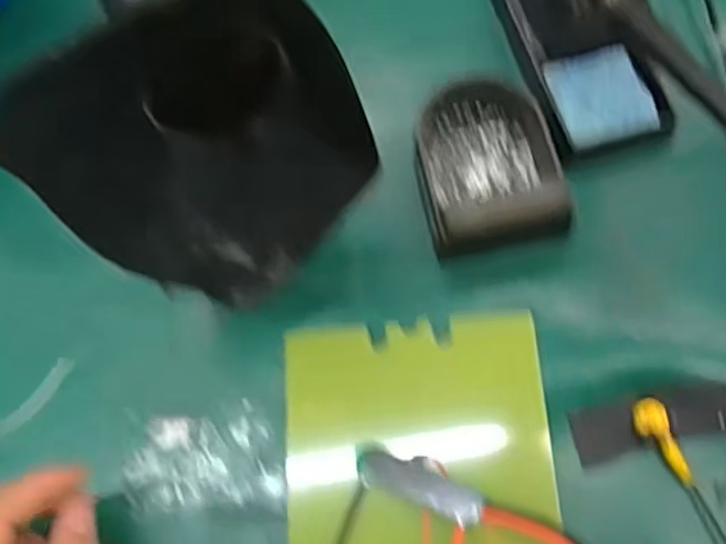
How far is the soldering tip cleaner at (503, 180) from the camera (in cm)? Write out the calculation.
Endpoints: (469, 78), (504, 246)
Real size: about 9.6 cm
Size in pixels = sqrt((504 - 469)^2 + (246 - 78)^2) = 172 px
Focal length: about 720 px
Distance from the camera = focal length * real size / size in pixels = 720 * 9.6 / 172 = 40.2 cm
